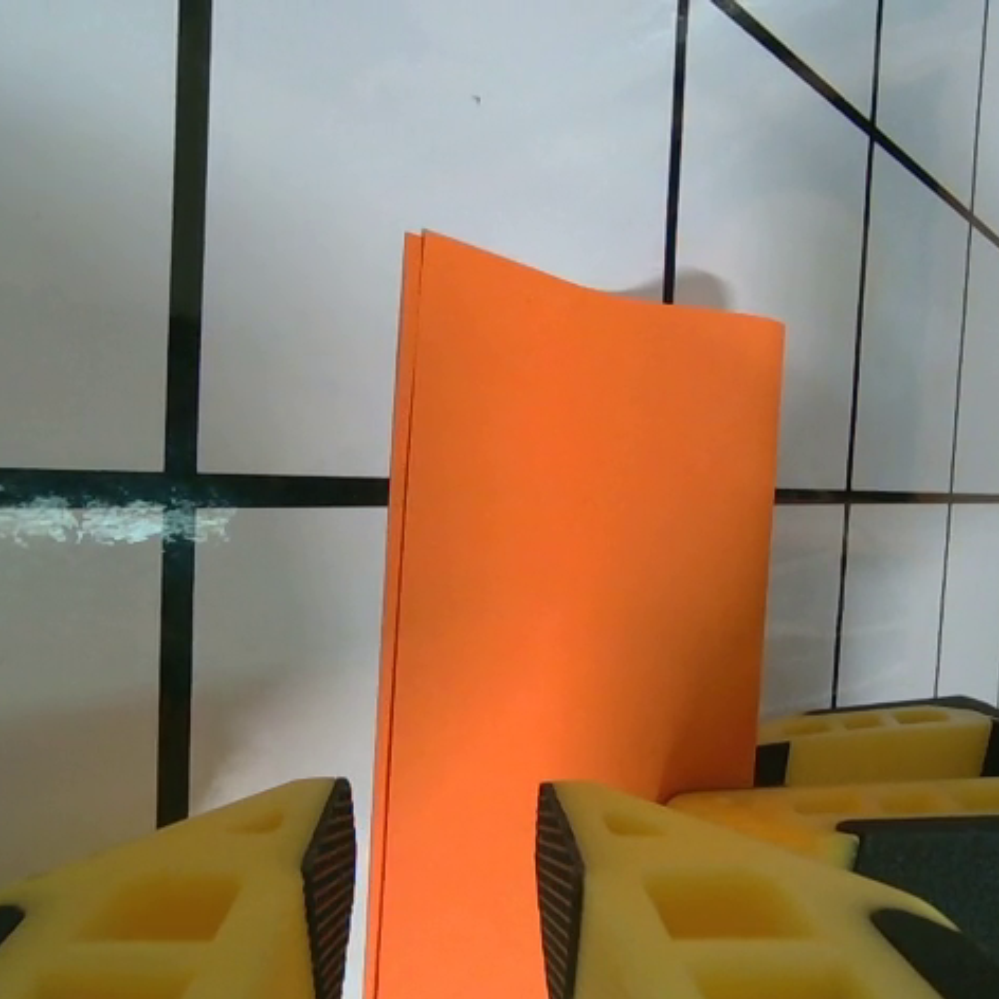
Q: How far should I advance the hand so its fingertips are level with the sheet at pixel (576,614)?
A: That'd be 5.1 centimeters.
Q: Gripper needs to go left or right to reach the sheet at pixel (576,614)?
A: Right, judging by the image.
